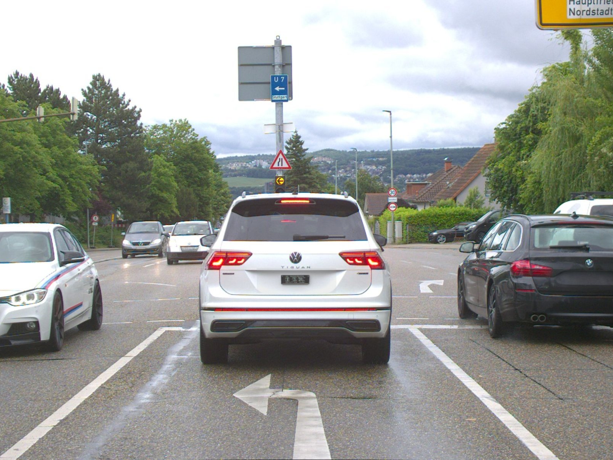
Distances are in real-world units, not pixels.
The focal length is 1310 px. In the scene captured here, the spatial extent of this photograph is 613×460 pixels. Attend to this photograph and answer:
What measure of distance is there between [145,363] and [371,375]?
2352 millimetres

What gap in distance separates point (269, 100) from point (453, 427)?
131ft

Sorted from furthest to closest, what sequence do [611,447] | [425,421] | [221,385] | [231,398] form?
[221,385], [231,398], [425,421], [611,447]

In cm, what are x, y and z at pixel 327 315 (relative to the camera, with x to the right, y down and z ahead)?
(19, 75, 1163)

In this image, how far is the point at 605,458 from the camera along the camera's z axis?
8060 mm

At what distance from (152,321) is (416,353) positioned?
5678mm

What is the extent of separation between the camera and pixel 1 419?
9.53 m

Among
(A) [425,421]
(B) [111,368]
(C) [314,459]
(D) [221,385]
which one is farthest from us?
(B) [111,368]

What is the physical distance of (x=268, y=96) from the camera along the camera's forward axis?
4842 cm

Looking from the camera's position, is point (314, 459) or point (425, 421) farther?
point (425, 421)

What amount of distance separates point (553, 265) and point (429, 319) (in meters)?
4.37

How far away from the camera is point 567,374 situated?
39.7 ft

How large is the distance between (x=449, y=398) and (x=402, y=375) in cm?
147

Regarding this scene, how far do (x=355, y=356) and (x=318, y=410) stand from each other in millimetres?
1836

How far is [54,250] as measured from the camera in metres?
16.4

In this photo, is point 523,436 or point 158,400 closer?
point 523,436

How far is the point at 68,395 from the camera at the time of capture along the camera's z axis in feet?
35.5

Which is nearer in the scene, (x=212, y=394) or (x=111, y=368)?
(x=212, y=394)

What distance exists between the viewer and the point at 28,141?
78279 mm

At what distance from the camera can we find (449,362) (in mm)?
13071

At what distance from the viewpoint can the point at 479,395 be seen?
1064cm

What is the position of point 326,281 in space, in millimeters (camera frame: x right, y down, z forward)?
(181, 454, 11727)

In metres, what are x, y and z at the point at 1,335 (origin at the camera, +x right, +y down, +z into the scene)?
(-3.31, 1.14, 14.23)
